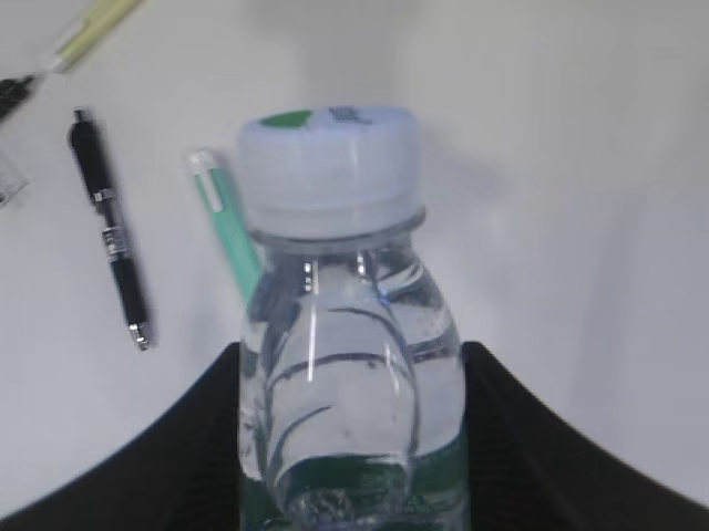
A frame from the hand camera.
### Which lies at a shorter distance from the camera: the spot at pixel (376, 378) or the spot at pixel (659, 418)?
spot at pixel (376, 378)

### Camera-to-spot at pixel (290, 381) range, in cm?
10.2

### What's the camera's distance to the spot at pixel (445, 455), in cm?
10.0

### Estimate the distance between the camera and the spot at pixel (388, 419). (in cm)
9.8

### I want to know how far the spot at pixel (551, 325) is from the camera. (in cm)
29.5

